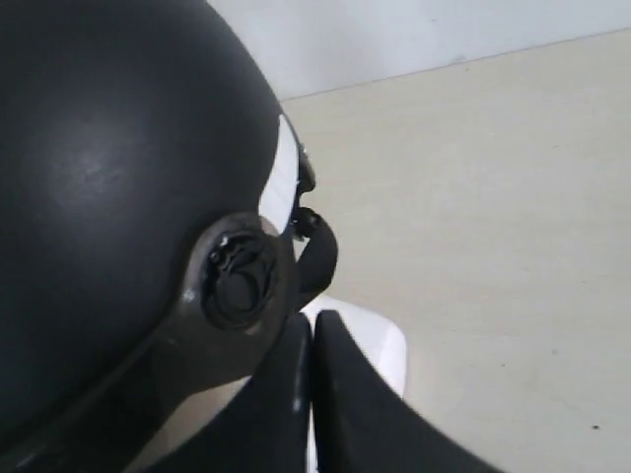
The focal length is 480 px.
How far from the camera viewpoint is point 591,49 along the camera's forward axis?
526mm

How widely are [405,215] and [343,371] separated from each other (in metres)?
0.434

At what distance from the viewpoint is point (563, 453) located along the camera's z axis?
1.096ft

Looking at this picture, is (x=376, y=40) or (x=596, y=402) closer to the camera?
(x=596, y=402)

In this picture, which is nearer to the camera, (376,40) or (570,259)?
(570,259)

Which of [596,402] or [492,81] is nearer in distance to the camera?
[596,402]

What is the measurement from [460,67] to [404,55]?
70 millimetres

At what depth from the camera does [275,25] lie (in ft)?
2.015

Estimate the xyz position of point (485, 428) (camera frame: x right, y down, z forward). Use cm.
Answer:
(12.7, 15.8, 36.5)

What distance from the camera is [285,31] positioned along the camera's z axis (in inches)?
24.36

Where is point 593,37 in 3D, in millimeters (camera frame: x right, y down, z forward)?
(303, -194, 533)

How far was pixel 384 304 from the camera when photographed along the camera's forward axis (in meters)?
0.462

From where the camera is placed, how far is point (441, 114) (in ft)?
1.874

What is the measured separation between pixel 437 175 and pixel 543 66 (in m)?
0.175

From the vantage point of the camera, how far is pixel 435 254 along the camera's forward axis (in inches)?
18.39

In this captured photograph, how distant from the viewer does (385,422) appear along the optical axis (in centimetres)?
7.2

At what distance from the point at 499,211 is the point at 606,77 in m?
0.185

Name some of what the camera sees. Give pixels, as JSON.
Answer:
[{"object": "visor pivot", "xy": [236, 282]}]
